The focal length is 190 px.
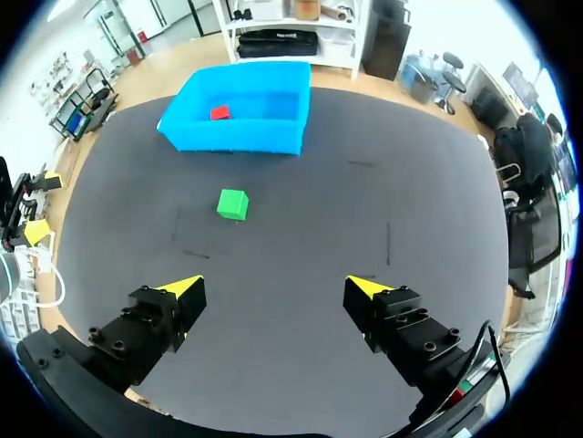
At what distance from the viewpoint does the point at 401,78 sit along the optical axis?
128.9 centimetres

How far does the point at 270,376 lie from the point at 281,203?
0.237 metres

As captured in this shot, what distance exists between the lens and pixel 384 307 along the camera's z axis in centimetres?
6.6

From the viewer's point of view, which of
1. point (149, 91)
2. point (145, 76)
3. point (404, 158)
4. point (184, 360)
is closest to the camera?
point (184, 360)

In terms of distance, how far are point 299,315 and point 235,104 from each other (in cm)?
37.0

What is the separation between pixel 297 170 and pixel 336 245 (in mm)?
117

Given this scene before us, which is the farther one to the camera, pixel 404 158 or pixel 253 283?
pixel 404 158

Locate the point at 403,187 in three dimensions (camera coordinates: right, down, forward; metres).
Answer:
(0.185, -0.038, 0.249)

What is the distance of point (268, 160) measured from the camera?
11.05 inches

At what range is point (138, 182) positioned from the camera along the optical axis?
29.0cm

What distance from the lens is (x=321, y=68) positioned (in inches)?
54.95

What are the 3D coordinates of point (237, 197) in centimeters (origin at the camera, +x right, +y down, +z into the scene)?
(-5.4, -1.9, 23.4)

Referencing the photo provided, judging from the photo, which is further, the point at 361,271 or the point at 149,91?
the point at 149,91

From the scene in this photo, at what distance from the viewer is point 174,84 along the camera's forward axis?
1513mm

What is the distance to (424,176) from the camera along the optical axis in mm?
252

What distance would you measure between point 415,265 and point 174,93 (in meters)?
2.168

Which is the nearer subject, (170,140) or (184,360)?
(184,360)

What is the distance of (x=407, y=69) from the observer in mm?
1137

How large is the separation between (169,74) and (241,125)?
250.7 centimetres

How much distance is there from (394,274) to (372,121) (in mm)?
258

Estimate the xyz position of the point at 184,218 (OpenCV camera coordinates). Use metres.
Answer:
(-0.143, 0.009, 0.262)

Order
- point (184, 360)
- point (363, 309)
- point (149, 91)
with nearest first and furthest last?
1. point (363, 309)
2. point (184, 360)
3. point (149, 91)

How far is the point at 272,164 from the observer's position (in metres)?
0.277
